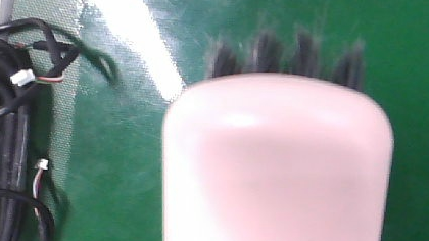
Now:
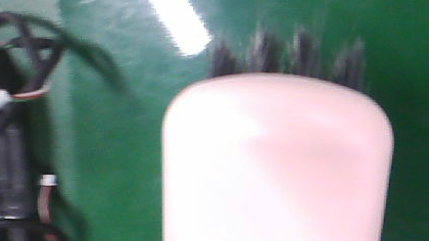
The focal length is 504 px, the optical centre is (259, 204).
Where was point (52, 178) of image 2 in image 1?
[46, 162]
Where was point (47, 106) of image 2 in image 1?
[53, 102]
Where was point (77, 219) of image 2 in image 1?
[61, 201]
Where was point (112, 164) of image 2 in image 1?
[102, 156]
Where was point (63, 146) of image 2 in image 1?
[61, 136]
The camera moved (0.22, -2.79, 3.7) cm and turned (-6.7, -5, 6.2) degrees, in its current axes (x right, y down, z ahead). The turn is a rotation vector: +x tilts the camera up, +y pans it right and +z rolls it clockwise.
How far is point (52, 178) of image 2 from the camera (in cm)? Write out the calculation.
In image 1: (46, 162)
Lens distortion: small
With the camera's turn undone = (46, 162) rotated by (6.7, 5, -6.2) degrees = (87, 125)
Disparity in y = 125 - 178 = -53 px
Pixels from centre = 125 - 204 = -79 px
Depth = (focal length × move down - pixels from centre × move ahead) / disparity = (504 × (-2.79) - (-79) × 3.7) / (-53) = (-1406.16 - (-292.3)) / (-53) = -1113.86 / (-53) = 21.0 cm
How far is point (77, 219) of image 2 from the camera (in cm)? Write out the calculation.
In image 1: (61, 201)
Lens distortion: small
With the camera's turn undone = (61, 201) rotated by (6.7, 5, -6.2) degrees = (107, 161)
Disparity in y = 161 - 219 = -58 px
Pixels from centre = 161 - 204 = -43 px
Depth = (focal length × move down - pixels from centre × move ahead) / disparity = (504 × (-2.79) - (-43) × 3.7) / (-58) = (-1406.16 - (-159.1)) / (-58) = -1247.06 / (-58) = 21.5 cm
